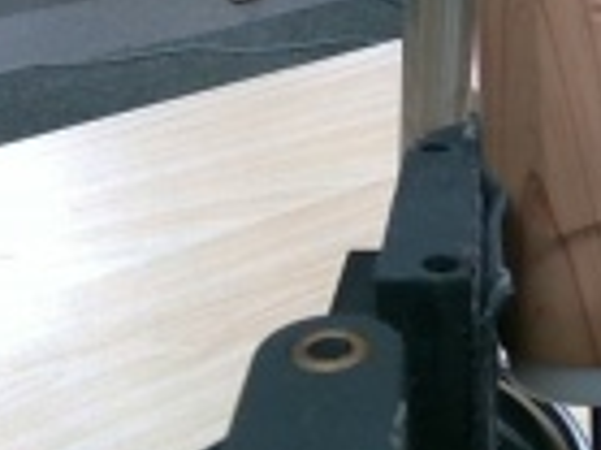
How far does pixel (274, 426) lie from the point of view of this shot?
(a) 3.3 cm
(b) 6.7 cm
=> b
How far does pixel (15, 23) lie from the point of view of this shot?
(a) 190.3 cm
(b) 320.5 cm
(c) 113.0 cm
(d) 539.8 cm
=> a
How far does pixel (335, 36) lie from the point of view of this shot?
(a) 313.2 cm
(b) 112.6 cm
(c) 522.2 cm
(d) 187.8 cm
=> d
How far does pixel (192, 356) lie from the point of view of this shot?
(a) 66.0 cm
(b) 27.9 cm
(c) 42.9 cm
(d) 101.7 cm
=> c
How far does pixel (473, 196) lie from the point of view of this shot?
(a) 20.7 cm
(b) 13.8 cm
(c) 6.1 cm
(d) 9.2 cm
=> d
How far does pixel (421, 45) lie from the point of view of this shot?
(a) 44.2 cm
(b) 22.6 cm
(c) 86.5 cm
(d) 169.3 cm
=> b
